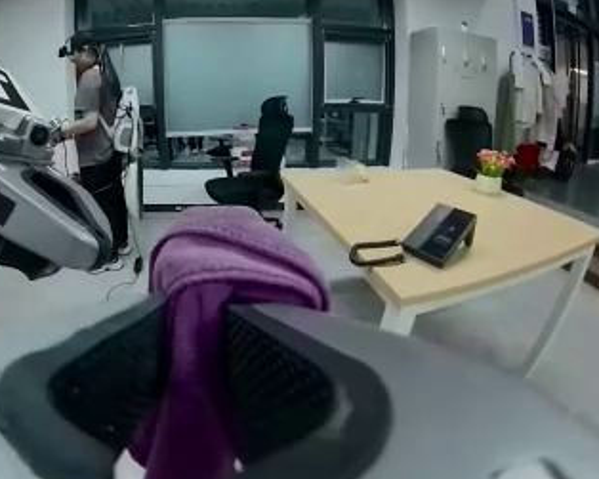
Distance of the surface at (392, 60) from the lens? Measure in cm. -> 285.9 cm
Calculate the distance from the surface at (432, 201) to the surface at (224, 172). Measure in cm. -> 205.8 cm
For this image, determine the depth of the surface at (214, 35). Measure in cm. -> 225.4 cm
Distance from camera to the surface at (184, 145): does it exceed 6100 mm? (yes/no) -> no
